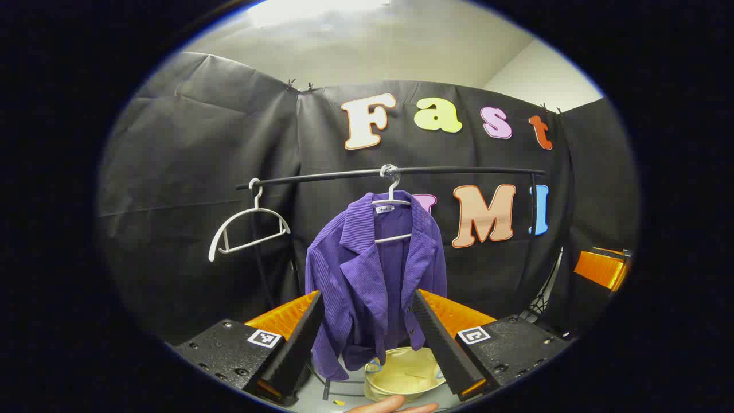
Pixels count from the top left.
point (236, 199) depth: 49.0 centimetres.
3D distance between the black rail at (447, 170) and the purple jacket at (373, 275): 30.8 centimetres.
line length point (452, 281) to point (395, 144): 73.3 centimetres.
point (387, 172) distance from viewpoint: 39.5 centimetres.
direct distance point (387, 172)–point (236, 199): 48.4 centimetres.
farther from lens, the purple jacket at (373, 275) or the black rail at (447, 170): The black rail.
